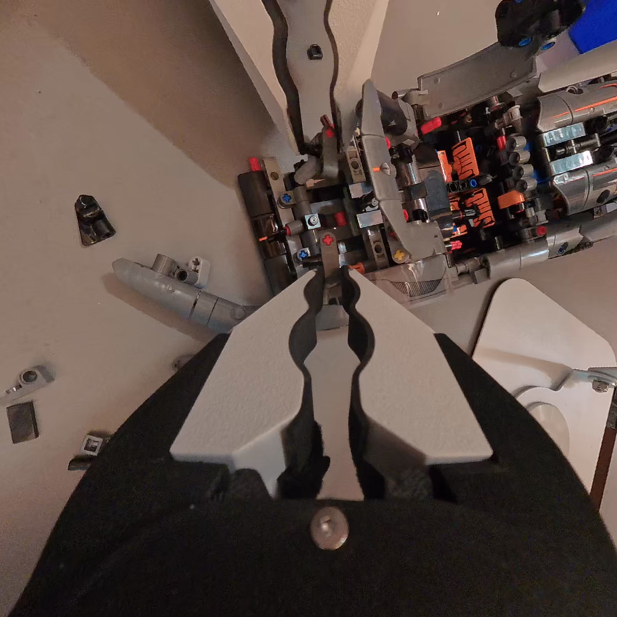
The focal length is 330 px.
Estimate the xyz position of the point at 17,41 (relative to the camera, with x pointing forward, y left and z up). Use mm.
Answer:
(158, 131, 122)

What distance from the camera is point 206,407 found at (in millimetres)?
75

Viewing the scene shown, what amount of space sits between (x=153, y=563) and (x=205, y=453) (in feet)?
0.063

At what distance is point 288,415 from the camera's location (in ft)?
0.234

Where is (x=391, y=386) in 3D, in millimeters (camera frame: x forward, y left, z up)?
(77, -20, -19)

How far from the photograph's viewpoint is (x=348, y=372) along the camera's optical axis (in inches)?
8.01

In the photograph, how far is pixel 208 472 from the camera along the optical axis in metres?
0.063

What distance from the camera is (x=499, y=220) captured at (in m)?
0.198

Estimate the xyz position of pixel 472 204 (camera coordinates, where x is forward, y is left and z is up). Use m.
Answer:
(0.199, -0.106, 0.066)

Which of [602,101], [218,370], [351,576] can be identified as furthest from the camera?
[602,101]

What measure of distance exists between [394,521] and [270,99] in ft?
0.524

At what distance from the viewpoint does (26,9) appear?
0.522ft

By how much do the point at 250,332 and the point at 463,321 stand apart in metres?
0.190

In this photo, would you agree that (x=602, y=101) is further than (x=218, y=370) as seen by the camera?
Yes

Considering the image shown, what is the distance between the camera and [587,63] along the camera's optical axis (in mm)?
175

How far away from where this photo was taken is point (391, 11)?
0.223m

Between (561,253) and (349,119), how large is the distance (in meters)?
0.172

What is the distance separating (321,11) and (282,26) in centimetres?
10.9

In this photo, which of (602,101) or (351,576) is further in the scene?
(602,101)

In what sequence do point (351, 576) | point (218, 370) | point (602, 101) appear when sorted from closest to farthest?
point (351, 576), point (218, 370), point (602, 101)

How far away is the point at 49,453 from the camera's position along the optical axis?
0.515ft

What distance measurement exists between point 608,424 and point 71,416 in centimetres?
41.2
